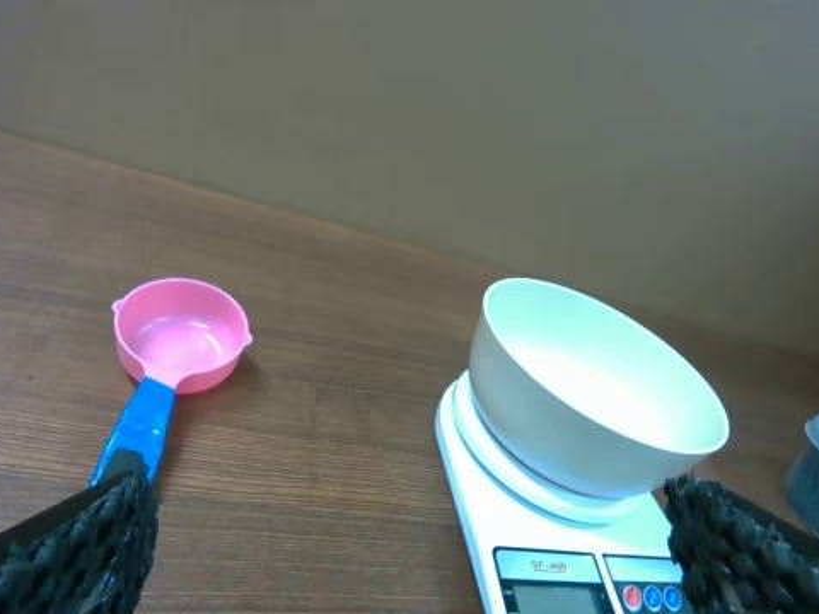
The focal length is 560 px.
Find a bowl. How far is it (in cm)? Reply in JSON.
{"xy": [551, 347], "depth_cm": 41.7}
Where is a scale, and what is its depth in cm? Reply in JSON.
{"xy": [570, 556], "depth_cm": 30.4}
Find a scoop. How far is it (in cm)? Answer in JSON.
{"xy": [183, 338], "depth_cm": 34.9}
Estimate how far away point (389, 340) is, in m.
0.46
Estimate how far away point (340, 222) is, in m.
0.62
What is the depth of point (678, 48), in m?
0.58
